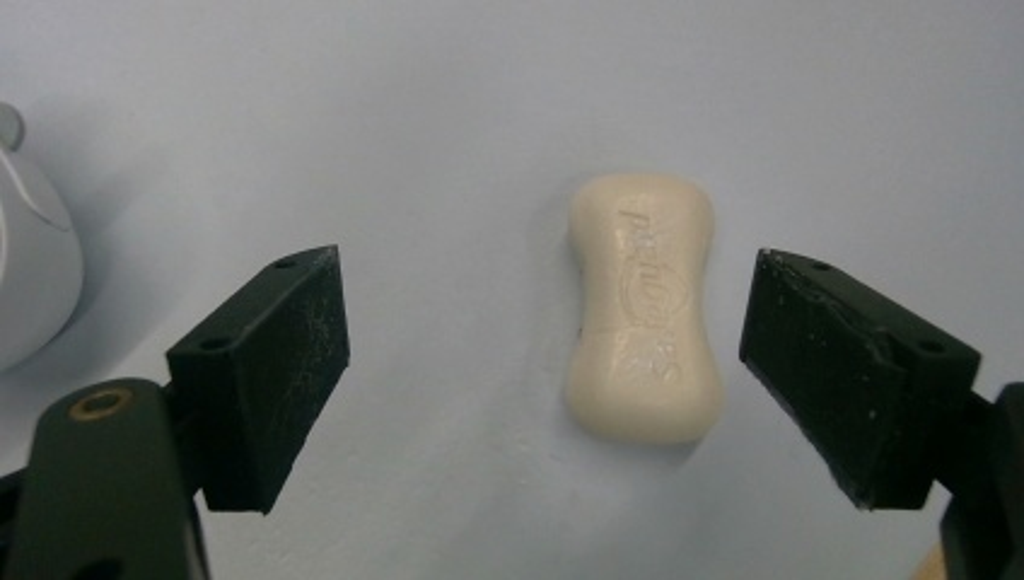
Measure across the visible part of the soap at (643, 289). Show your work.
Physical size ≈ 8.9 cm
Edges: (643, 175), (643, 443)
Apparent size = 443 − 175 = 268 px
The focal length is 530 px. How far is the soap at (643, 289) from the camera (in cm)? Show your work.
Distance = focal length × physical size / apparent size = 530 × 8.9 / 268 = 17.6 cm
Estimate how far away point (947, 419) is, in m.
0.070
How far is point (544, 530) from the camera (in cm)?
18.2
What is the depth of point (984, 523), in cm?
6.3
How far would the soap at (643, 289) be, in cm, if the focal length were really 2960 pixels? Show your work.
Distance = focal length × physical size / apparent size = 2960 × 8.9 / 268 = 98.3 cm
